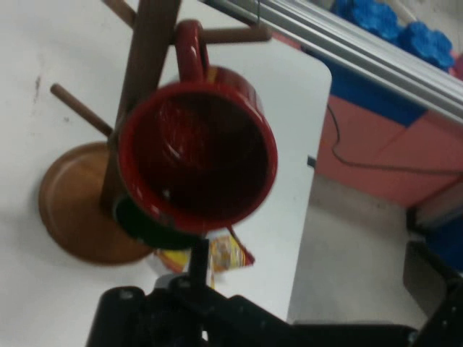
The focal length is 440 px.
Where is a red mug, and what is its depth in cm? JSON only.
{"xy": [198, 157], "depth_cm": 36.2}
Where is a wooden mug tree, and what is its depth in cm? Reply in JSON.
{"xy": [82, 184], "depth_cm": 49.5}
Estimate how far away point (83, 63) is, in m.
0.583
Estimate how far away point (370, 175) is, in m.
1.338
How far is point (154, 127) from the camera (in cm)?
33.2
